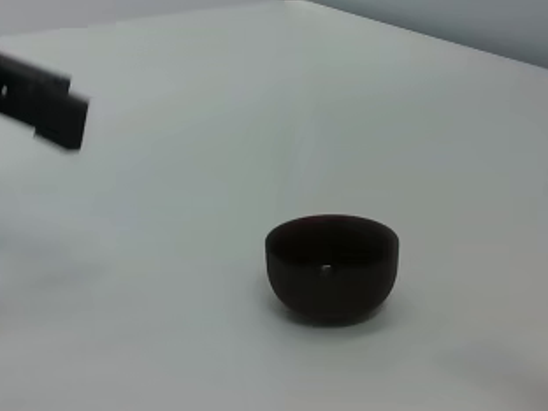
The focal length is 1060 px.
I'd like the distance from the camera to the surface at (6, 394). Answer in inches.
14
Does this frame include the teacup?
Yes.
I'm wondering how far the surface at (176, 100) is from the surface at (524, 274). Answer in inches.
12
